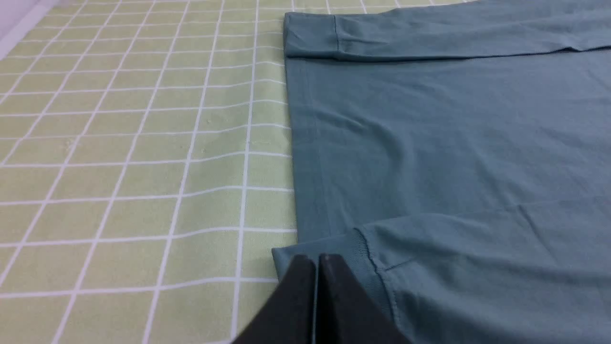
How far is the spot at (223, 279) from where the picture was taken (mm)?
260 millimeters

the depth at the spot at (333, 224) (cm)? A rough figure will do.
29 centimeters

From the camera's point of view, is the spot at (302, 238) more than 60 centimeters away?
no

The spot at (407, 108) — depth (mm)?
400 millimeters

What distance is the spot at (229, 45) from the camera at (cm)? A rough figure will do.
50 centimeters

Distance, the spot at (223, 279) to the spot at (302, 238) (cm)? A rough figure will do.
6 centimeters

